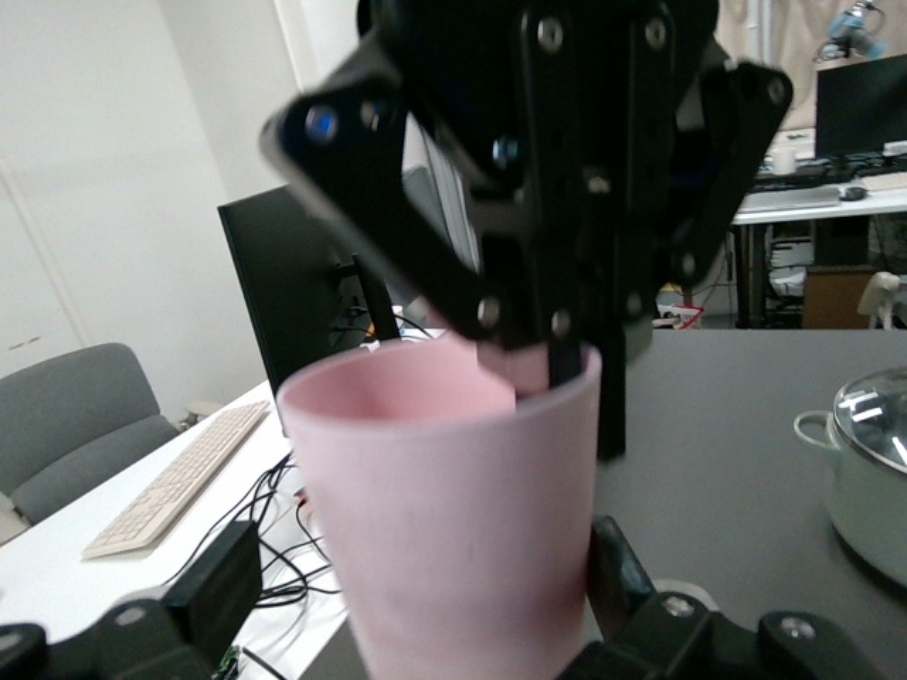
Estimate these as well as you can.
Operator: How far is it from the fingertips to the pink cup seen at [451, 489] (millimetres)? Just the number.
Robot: 67
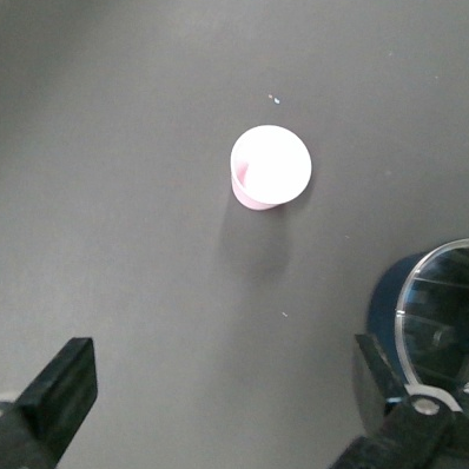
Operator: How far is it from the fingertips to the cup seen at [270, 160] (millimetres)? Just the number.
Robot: 298
